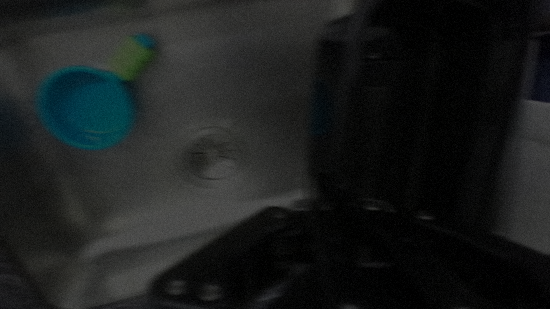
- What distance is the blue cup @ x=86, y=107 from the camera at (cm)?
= 46.9
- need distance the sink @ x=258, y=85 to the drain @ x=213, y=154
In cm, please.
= 14.1
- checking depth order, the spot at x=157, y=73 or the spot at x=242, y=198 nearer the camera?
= spot at x=157, y=73
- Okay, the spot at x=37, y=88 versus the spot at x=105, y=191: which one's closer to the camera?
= spot at x=37, y=88
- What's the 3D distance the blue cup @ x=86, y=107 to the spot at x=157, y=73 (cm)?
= 11.6
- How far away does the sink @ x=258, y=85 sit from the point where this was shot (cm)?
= 51.1
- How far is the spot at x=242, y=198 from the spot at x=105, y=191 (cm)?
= 23.4
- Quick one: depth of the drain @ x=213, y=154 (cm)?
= 54.5
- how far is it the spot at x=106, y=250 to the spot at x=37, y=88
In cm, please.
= 29.0
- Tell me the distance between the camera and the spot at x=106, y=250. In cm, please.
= 56.0
